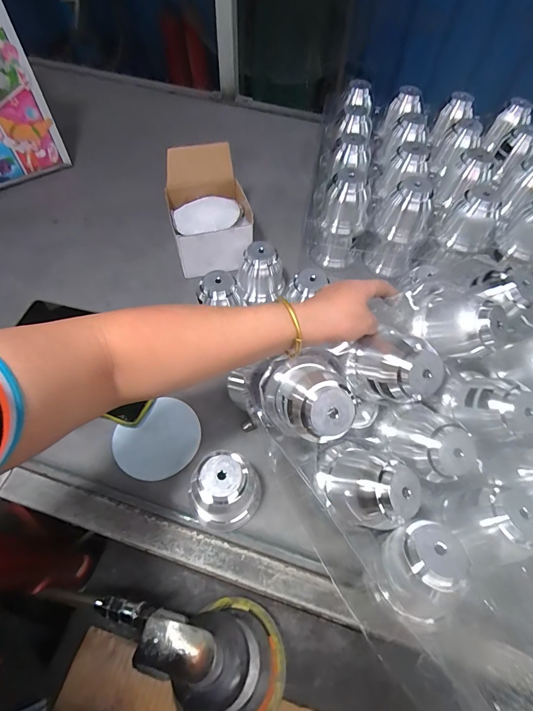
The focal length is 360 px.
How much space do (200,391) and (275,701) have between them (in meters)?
0.362

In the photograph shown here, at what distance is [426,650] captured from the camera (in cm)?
38.5

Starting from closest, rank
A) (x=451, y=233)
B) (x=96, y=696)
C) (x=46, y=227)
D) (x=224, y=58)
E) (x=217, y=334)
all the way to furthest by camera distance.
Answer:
1. (x=217, y=334)
2. (x=96, y=696)
3. (x=451, y=233)
4. (x=46, y=227)
5. (x=224, y=58)

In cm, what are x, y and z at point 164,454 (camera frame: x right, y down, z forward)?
(-14.0, 13.6, 49.7)

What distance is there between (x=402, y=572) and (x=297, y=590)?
13.8 cm

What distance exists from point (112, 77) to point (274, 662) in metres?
1.522

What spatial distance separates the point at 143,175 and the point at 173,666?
4.279ft

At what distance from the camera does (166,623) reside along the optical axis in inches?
13.66

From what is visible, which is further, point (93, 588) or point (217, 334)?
point (93, 588)

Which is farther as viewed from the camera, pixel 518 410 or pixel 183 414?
pixel 183 414

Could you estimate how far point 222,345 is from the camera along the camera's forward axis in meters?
0.326

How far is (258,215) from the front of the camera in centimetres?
78.8

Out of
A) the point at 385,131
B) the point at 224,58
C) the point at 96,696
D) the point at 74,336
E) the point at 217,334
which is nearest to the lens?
the point at 74,336

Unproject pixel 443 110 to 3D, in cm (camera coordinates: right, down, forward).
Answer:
(36.9, -51.0, 74.9)

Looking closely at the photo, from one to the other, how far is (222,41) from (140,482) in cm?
99.3

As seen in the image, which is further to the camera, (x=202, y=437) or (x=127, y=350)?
(x=202, y=437)

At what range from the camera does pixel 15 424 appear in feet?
0.713

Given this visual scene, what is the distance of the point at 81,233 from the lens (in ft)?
2.326

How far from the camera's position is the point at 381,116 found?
0.791 meters

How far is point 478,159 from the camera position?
626mm

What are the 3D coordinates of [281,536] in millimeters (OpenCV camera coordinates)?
(19, 226, 451)

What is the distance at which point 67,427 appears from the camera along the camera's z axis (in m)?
0.273

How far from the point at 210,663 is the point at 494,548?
0.301m
